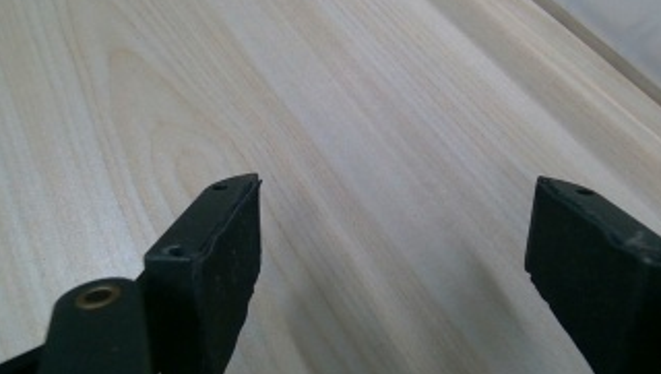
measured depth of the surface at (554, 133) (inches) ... 5.4
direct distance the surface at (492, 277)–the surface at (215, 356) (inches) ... 3.1
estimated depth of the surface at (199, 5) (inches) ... 6.5
